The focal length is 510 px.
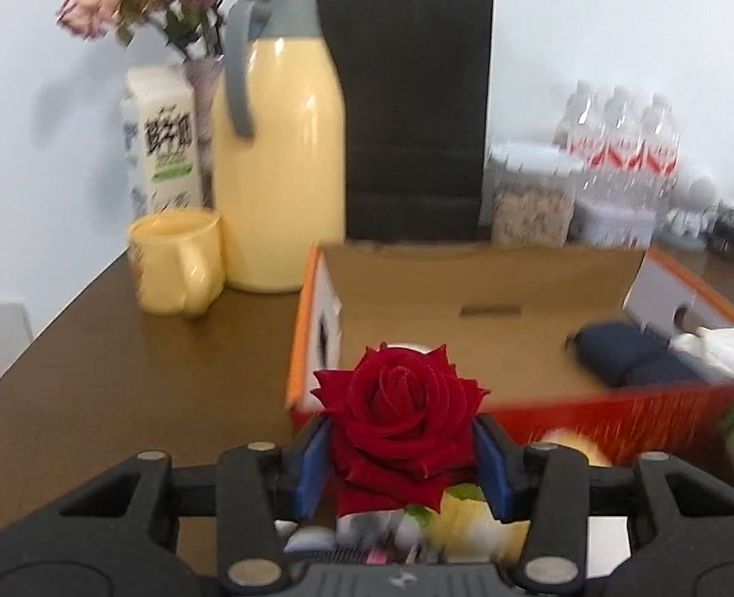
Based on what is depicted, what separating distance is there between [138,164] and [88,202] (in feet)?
0.936

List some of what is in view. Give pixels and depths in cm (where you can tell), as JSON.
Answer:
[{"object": "dark blue pouch", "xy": [626, 357], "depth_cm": 34.8}, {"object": "orange cardboard box", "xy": [508, 419]}]

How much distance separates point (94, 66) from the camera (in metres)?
0.646

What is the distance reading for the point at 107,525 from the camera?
0.065 metres

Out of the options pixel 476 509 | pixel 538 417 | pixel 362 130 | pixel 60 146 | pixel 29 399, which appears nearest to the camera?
pixel 476 509

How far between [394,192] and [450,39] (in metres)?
0.200

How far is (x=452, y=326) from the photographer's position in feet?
1.479

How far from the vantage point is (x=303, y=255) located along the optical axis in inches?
19.84

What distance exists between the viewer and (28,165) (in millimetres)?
709

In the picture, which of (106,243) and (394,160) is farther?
(106,243)

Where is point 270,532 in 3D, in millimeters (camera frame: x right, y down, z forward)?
(-15, 35, 71)

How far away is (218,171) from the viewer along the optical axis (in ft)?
1.575

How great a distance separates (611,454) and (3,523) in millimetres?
371

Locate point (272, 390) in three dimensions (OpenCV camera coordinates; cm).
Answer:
(-7.0, 6.7, 36.6)

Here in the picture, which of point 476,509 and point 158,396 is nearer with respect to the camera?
point 476,509

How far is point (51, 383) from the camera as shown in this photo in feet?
1.185

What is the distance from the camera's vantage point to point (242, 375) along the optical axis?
1.257 feet

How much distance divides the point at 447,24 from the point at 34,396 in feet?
1.857
